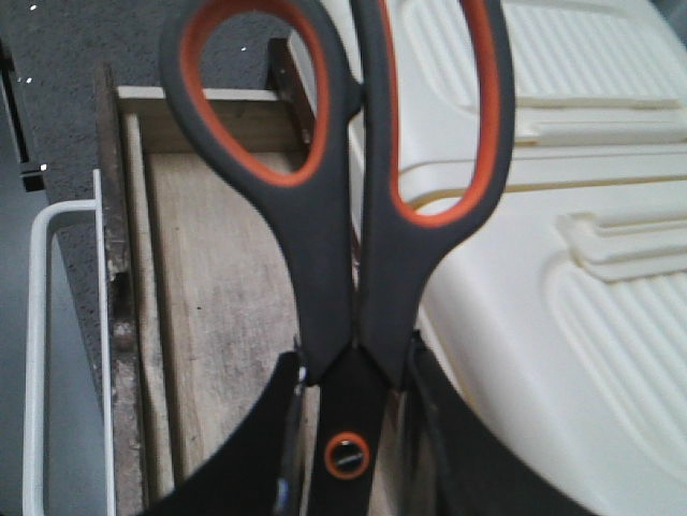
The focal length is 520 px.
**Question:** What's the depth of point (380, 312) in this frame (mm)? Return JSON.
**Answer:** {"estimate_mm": 108}

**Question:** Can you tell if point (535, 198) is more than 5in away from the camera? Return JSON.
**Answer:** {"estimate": true}

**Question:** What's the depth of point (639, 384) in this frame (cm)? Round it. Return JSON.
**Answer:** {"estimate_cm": 17}

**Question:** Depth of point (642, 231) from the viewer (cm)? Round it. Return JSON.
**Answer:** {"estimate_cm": 22}

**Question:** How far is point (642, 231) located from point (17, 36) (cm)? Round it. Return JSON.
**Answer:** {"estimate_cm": 60}

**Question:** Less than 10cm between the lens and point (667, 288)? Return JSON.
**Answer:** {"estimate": false}

